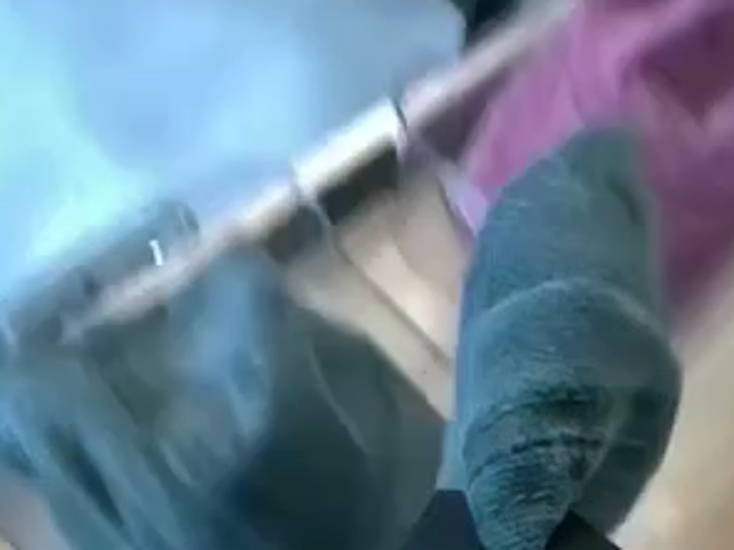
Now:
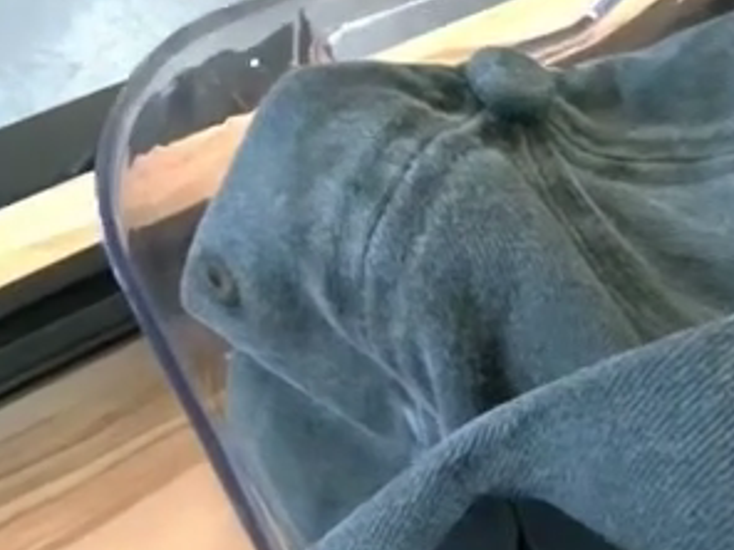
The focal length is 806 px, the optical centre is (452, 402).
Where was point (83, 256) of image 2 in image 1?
out of view
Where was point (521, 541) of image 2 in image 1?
on the gripper
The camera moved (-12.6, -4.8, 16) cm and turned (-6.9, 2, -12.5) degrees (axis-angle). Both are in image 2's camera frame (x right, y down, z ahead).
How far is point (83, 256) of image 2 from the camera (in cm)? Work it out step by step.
Same point in image 1: out of view, so can't triangulate
Depth ≈ 19.5 cm
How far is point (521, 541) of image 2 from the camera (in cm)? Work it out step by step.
Same point in image 1: it moves with the camera, so can't triangulate
Depth ≈ 9.2 cm
